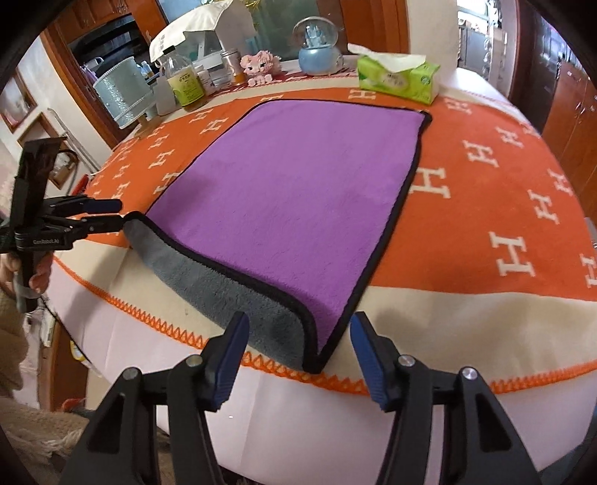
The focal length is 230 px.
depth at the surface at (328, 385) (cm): 13.8
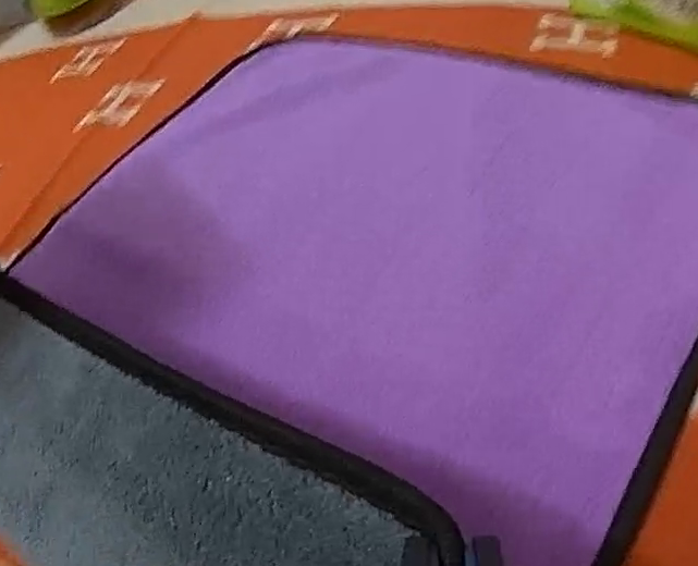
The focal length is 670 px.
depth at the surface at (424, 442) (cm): 19.2
